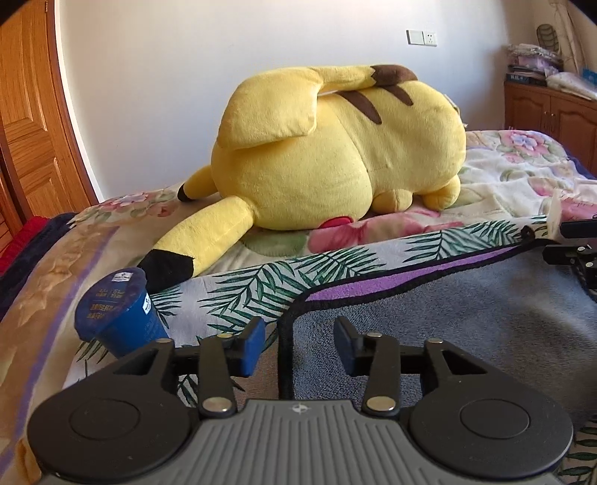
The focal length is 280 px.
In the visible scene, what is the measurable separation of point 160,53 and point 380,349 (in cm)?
150.7

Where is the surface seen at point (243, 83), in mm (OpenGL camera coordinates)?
(-74, 223, -299)

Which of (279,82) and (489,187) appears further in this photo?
(489,187)

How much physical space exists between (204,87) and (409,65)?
1.026m

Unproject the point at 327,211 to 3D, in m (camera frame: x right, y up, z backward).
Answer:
(0.033, 0.058, -0.340)

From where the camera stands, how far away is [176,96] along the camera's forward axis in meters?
1.088

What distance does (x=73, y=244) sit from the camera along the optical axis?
0.388 m

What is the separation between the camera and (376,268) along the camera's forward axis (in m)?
0.254

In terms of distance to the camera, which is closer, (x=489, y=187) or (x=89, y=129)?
(x=489, y=187)

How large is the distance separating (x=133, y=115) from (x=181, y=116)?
11.22 inches

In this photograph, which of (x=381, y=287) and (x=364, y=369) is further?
(x=381, y=287)

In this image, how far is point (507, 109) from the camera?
1.154 meters

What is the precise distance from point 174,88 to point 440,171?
4.237 feet

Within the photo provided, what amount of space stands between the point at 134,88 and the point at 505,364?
1610 mm

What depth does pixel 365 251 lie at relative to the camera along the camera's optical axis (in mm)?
275

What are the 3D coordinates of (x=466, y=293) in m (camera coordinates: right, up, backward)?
(0.133, -0.028, -0.194)

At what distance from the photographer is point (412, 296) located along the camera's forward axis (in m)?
0.206

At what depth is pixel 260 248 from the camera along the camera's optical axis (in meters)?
0.339

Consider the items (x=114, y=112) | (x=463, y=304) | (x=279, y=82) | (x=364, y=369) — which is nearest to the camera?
(x=364, y=369)

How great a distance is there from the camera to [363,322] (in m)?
0.193

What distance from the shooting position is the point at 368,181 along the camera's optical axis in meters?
0.348

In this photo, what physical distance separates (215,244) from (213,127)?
116.1cm

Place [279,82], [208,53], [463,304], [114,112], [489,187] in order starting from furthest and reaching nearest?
[114,112]
[208,53]
[489,187]
[279,82]
[463,304]
